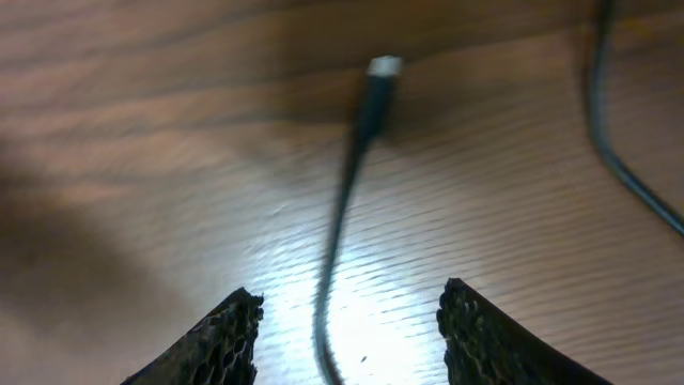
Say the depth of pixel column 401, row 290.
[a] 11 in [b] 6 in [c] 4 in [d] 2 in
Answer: [b] 6 in
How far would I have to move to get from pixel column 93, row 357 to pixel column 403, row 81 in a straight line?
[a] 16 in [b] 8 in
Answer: [b] 8 in
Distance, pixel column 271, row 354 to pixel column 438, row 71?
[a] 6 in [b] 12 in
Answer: [a] 6 in
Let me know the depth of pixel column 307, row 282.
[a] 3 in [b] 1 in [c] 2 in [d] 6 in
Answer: [d] 6 in
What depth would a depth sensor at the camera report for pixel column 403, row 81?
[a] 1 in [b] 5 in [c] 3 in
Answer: [b] 5 in
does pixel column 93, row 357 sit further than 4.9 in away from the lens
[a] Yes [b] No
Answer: [a] Yes
